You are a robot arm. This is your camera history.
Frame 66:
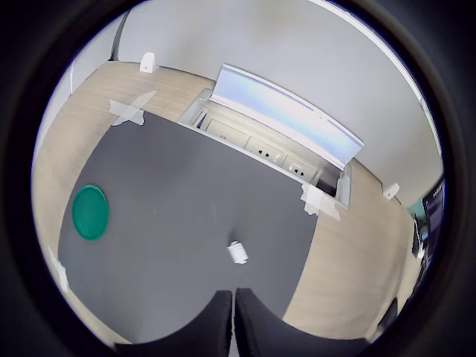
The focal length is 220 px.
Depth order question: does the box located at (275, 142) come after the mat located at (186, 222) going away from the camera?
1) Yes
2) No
1
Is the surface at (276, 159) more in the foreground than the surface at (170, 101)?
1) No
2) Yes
1
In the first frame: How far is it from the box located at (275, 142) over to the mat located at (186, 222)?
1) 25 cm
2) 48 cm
1
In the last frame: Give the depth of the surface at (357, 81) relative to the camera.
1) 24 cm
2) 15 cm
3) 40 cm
1
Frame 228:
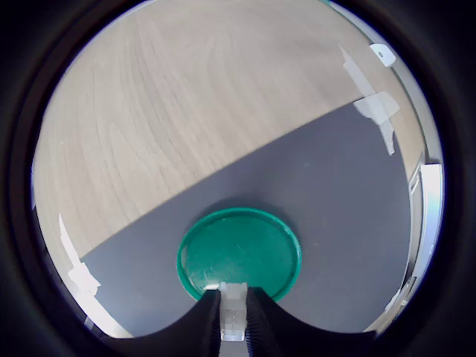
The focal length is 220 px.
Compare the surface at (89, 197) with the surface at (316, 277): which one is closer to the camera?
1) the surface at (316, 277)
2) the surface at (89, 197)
2
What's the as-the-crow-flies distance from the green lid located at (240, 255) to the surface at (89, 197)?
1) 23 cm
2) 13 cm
2
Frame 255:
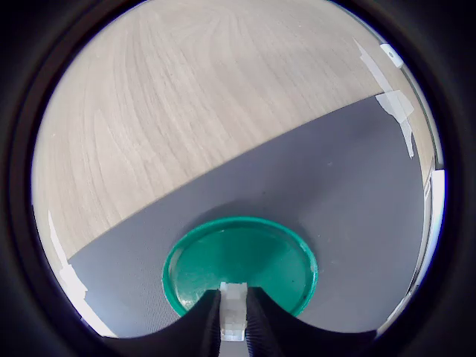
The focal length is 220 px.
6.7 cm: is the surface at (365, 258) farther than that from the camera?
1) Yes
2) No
1
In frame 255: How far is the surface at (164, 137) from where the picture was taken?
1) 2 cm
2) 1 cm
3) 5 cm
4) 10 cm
4
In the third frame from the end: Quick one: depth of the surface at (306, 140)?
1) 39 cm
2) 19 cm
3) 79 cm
1
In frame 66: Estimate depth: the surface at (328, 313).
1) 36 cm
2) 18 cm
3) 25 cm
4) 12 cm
3
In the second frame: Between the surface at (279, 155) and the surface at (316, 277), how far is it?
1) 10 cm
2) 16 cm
1
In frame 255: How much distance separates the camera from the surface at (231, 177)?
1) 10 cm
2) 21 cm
1
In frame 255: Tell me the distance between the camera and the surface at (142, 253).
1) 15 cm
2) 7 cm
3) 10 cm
3
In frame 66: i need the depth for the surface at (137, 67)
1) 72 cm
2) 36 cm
2
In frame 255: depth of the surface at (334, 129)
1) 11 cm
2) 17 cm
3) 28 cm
1
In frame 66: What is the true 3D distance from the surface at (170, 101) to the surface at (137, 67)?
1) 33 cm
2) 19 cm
2
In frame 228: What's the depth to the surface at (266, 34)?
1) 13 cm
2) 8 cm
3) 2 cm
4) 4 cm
1
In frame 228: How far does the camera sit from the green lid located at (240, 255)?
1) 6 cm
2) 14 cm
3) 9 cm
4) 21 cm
2
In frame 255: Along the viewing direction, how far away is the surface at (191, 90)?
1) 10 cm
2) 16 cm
1
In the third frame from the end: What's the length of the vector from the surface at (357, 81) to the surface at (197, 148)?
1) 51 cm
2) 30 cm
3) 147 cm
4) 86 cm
2
